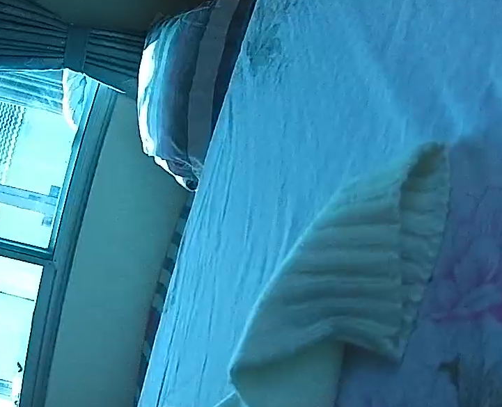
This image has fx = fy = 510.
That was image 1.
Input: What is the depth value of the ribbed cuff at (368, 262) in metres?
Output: 0.16 m
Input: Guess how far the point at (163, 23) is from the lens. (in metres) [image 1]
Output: 1.44 m
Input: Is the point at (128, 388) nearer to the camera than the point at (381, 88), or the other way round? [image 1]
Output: the point at (381, 88)
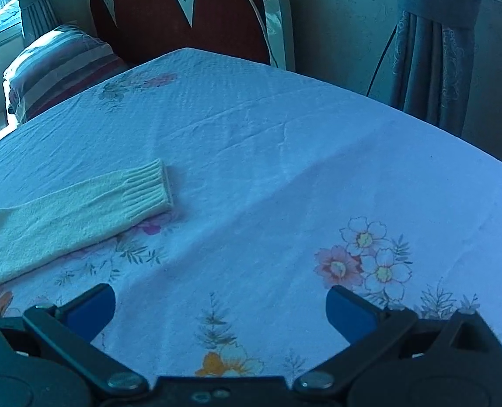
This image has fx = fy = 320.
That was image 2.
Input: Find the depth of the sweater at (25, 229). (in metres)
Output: 0.24 m
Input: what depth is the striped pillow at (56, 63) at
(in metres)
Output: 1.00 m
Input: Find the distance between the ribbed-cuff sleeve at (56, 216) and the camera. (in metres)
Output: 0.25 m
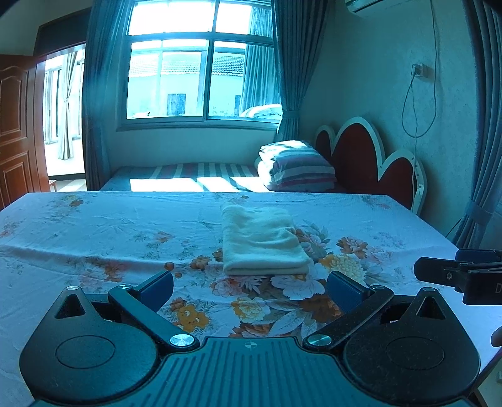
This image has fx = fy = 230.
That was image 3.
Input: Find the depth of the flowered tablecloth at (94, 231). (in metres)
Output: 0.54 m
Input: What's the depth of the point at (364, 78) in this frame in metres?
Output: 1.47 m
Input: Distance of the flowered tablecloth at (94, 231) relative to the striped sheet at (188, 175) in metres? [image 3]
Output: 1.43 m
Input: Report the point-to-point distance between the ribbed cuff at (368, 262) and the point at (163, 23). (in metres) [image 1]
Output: 1.42 m
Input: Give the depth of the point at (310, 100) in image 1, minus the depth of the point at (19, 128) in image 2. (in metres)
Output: -0.14 m
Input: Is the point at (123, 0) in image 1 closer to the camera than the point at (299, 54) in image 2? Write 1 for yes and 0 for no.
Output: 0
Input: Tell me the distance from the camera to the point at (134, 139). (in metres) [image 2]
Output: 0.33 m
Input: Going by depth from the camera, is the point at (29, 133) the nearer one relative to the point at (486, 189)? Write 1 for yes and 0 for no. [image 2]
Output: 0
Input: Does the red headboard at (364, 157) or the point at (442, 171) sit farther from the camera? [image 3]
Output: the red headboard at (364, 157)
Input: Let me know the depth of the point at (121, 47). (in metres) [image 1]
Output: 1.76 m
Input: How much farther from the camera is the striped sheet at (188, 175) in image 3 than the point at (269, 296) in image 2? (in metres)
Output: 1.73 m
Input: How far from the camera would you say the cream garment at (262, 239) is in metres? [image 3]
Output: 0.57 m
